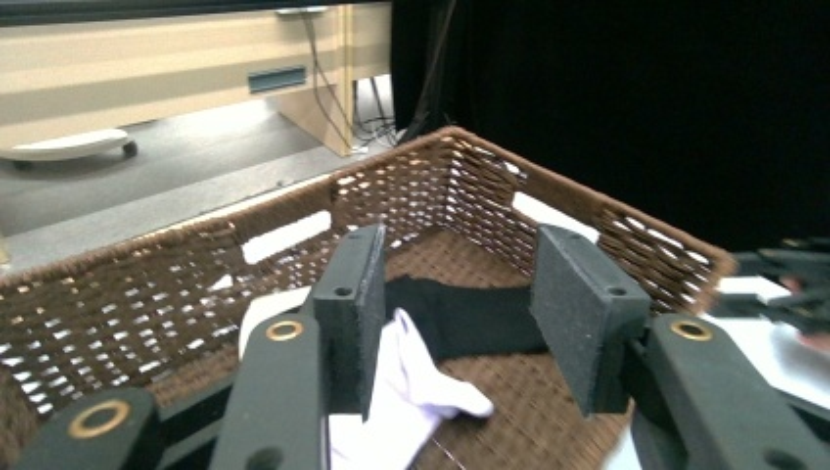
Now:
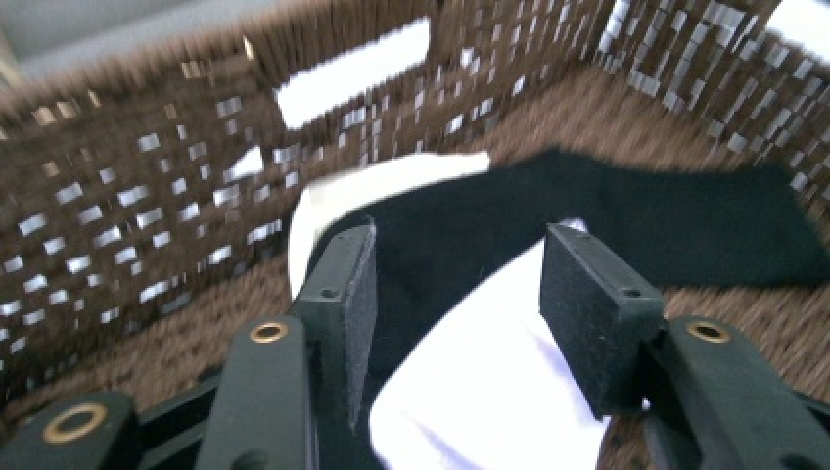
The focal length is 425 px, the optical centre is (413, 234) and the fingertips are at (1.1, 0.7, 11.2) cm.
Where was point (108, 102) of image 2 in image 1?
[164, 249]
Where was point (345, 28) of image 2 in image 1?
[281, 215]
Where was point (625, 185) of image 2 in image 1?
[455, 296]
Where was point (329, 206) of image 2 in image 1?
[268, 310]
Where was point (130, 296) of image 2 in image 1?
[135, 367]
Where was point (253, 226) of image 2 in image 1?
[218, 326]
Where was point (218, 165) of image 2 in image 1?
[206, 282]
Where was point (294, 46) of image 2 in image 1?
[254, 224]
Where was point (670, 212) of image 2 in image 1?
[481, 310]
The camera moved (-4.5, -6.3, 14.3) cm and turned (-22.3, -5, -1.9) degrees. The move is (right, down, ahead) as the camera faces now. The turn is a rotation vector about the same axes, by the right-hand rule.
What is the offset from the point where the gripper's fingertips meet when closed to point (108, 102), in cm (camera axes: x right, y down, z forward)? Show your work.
In image 1: (164, 249)
Lens distortion: small
With the camera's turn undone = (164, 249) rotated by (22.3, 5, 1.9) degrees = (200, 72)
Parallax in x = 200 - 108 = 92 px
Pixels from centre = 200 - 413 = -213 px
Depth = (focal length * move right - pixels from centre * move ahead) / parallax = (425 * (-4.5) - (-213) * 14.3) / 92 = (-1912.5 - (-3045.9)) / 92 = 1133.4 / 92 = 12.3 cm
Right of the camera = (x - centre x) * depth / focal length = (108 - 413) * 12.3 / 425 = -8.8 cm
Down from the camera = (y - centre y) * depth / focal length = (102 - 234) * 12.3 / 425 = -3.8 cm
From the fingertips = (right, down, depth) - fingertips = (-8.8, -3.8, 12.3) - (1.1, 0.7, 11.2) = (-9.9, -4.5, 1.1) cm
If I closed now, would that point be between the fingertips? no
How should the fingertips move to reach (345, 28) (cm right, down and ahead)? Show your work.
In image 1: (281, 215)
Lens distortion: small
With the camera's turn undone = (281, 215) rotated by (22.3, 5, 1.9) degrees = (314, 35)
Parallax in x = 314 - 345 = -31 px
Pixels from centre = 314 - 413 = -99 px
Depth = (focal length * move right - pixels from centre * move ahead) / parallax = (425 * (-4.5) - (-99) * 14.3) / (-31) = (-1912.5 - (-1415.7)) / (-31) = -496.8 / (-31) = 16.0 cm
Right of the camera = (x - centre x) * depth / focal length = (345 - 413) * 16.0 / 425 = -2.6 cm
Down from the camera = (y - centre y) * depth / focal length = (28 - 234) * 16.0 / 425 = -7.8 cm
From the fingertips = (right, down, depth) - fingertips = (-2.6, -7.8, 16.0) - (1.1, 0.7, 11.2) = (-3.7, -8.5, 4.8) cm
If I closed now, would that point be between the fingertips? no
